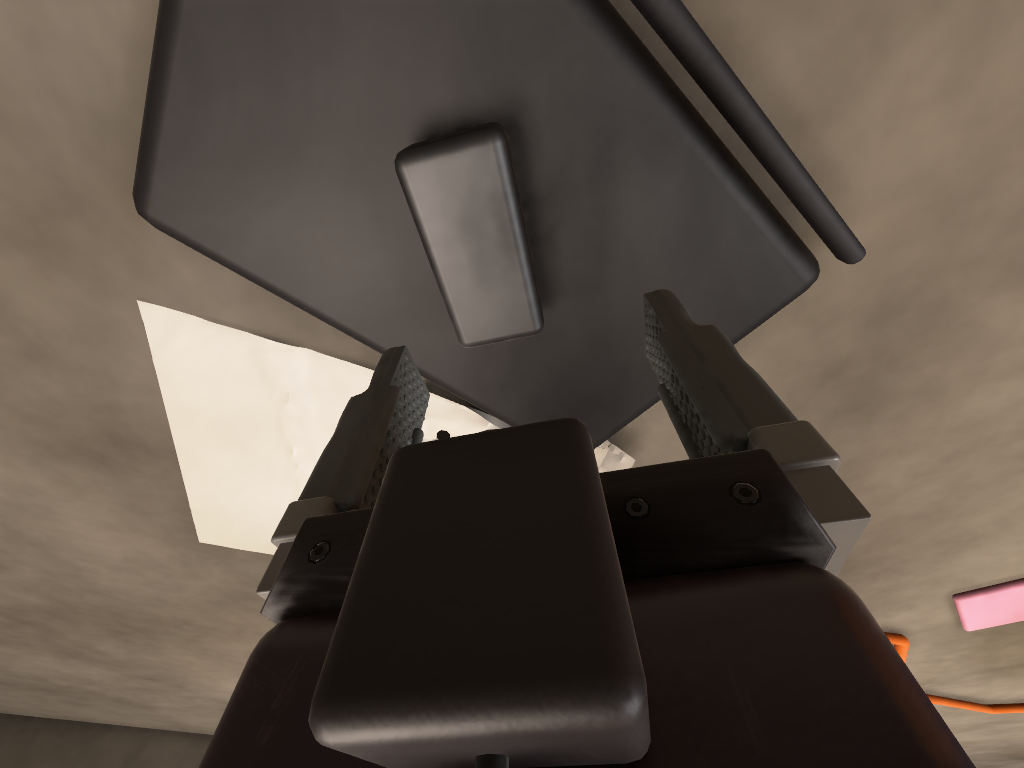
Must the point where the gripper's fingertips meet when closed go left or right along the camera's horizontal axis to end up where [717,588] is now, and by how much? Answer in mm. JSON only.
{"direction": "right", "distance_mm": 23}

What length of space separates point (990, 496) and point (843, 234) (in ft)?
1.705

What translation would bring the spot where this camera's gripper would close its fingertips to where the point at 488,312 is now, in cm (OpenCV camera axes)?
(-2.1, -3.0, 8.1)

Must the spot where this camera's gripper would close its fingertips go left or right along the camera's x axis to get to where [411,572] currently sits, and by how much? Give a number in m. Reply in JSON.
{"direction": "left", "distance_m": 0.017}

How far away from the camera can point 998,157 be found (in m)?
0.246

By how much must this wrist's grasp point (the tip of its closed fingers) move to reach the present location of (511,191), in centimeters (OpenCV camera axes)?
(-0.6, -8.5, 4.0)

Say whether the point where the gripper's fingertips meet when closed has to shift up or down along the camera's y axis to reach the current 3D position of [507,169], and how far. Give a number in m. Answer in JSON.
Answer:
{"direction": "up", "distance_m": 0.093}

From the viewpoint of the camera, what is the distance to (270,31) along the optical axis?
0.184 metres

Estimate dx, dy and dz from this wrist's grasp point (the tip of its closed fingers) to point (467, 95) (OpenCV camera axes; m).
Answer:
(-0.029, -0.137, 0.042)

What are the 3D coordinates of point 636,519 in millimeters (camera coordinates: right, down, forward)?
(21, 23, 64)

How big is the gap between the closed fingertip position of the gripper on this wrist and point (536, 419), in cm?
19.2

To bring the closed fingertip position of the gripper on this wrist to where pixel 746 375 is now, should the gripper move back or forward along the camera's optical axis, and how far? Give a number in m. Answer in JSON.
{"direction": "back", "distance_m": 0.061}

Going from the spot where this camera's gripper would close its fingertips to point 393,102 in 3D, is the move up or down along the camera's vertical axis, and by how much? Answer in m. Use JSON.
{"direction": "up", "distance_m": 0.134}

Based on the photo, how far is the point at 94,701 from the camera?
1066 mm

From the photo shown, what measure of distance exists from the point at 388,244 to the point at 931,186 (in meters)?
0.367

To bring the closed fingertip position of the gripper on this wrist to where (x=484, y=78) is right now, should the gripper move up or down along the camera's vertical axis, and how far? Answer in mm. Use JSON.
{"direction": "up", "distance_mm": 142}

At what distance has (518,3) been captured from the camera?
0.178 m

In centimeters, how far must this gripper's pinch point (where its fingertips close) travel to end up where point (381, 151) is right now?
15.3

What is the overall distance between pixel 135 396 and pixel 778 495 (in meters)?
0.518

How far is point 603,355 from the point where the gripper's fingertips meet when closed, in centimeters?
15.8
